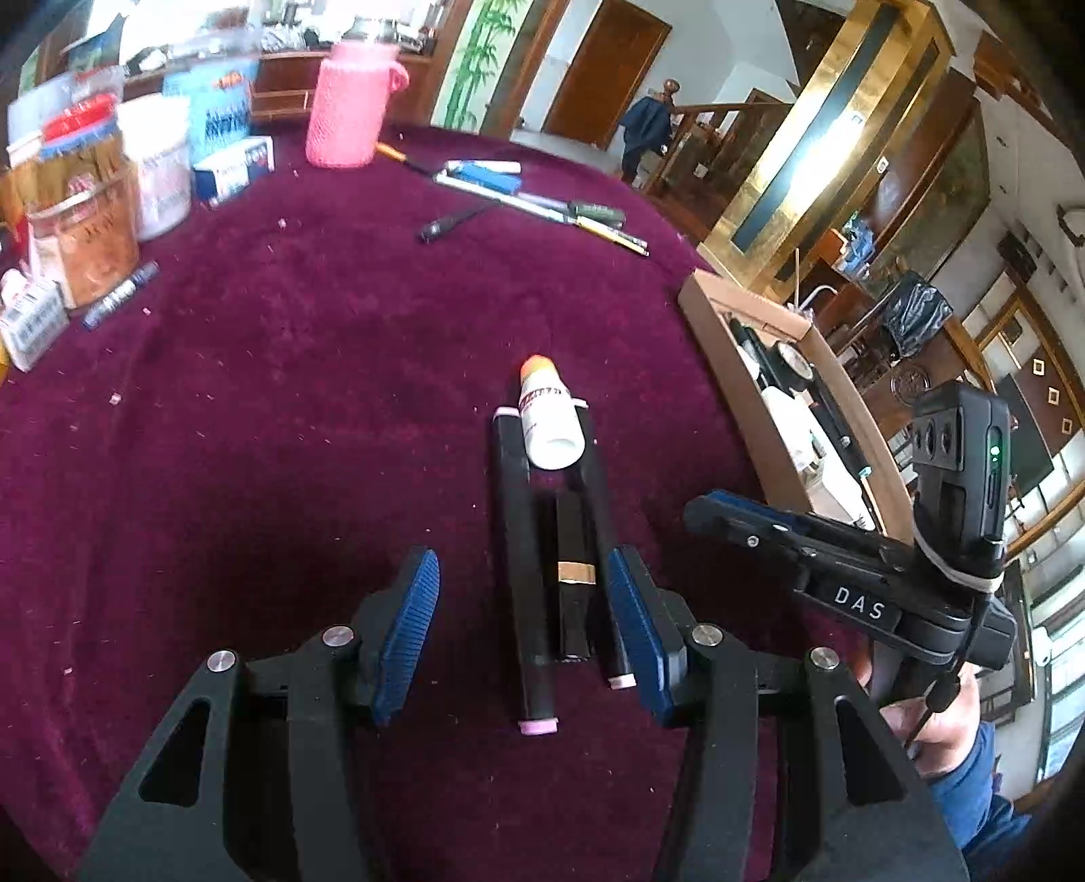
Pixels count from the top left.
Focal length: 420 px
Someone wants to drag the pink container seen at (359,114) to the orange cap seen at (536,362). Do they drag it right or left in the picture? Return JSON. -> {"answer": "right"}
Imagine someone sliding the glue bottle seen at (548,412) over to the pink container seen at (359,114). Right or left, in the image? Return JSON. -> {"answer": "left"}
The glue bottle seen at (548,412) wider than 0.42 inches? Return JSON. -> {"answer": true}
compared to the glue bottle seen at (548,412), is the pink container seen at (359,114) farther from or closer to the camera? Return JSON. -> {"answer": "farther"}
